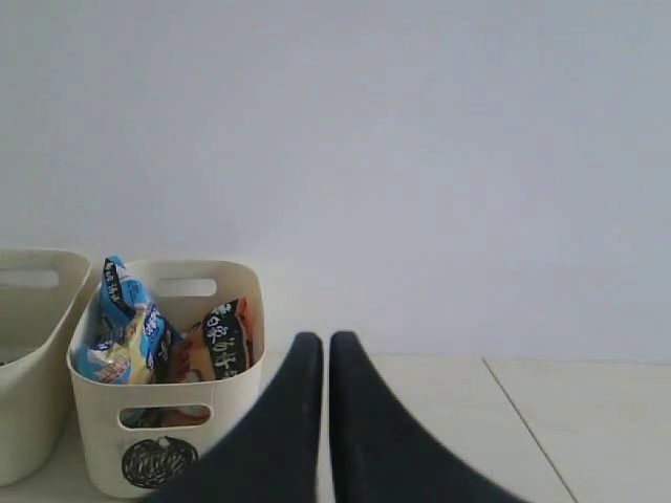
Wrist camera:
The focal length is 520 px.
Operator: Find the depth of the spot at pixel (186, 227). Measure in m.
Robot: 0.655 m.
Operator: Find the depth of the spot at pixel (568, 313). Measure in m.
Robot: 0.764 m.
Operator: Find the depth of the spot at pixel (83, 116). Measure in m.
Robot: 0.591 m.
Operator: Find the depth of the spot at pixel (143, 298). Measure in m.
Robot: 0.531 m.
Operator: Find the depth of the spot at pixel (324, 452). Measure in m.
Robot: 0.104 m.
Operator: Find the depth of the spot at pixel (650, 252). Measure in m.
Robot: 0.736 m.
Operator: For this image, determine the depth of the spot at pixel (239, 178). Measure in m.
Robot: 0.636 m.
